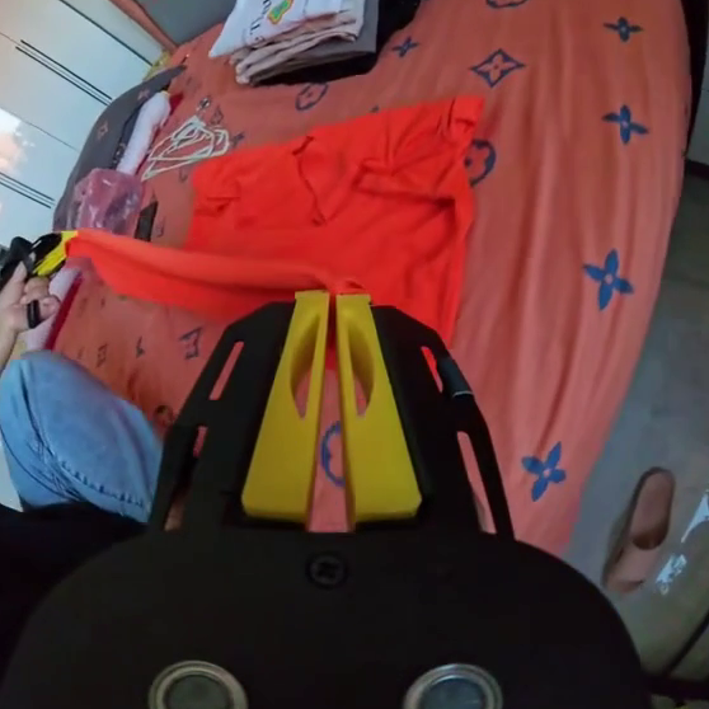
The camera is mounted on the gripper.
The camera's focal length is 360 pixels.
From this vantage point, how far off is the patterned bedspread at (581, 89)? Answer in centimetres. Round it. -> Around 29 centimetres.
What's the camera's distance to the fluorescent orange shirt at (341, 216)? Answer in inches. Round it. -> The fluorescent orange shirt at (341, 216) sits about 17 inches away.
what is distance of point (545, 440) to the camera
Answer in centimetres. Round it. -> 29 centimetres, roughly.
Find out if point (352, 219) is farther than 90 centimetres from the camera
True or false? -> false
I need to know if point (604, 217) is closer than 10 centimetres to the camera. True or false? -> false
